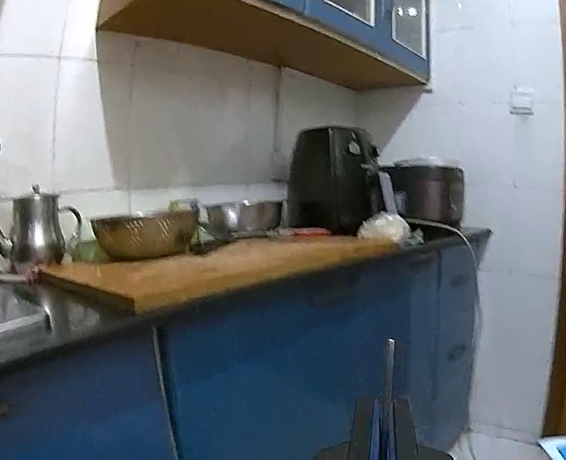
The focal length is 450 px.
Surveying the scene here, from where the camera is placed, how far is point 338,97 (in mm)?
1633

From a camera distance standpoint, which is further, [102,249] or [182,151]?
[182,151]

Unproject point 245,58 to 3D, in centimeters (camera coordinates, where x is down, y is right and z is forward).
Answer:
(-50.9, -13.1, 128.0)

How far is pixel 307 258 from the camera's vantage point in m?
0.71

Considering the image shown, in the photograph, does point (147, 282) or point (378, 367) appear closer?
point (147, 282)

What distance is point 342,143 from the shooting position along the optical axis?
1.14 meters

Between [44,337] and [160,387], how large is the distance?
0.17 m

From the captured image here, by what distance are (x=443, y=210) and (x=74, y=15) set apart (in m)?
1.18

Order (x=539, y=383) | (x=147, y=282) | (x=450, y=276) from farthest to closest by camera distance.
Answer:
(x=539, y=383), (x=450, y=276), (x=147, y=282)

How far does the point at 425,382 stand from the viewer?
45.06 inches

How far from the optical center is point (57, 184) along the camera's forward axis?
0.89 metres

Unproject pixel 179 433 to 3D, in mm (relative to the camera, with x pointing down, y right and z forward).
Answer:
(255, -147, 539)

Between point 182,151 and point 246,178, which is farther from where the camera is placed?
point 246,178

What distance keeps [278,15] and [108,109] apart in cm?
43.4

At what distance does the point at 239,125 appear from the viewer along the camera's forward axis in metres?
1.29

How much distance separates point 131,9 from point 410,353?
103.7 cm

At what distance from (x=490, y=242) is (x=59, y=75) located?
1.39m

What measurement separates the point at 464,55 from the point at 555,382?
1.21 meters

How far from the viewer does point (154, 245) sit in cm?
73.0

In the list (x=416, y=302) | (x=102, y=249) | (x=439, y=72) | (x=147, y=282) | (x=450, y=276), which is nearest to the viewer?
(x=147, y=282)

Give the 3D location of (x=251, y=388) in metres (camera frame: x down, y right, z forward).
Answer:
(0.232, -0.054, 0.644)

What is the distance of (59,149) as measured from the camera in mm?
890

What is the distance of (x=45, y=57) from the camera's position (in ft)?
2.75
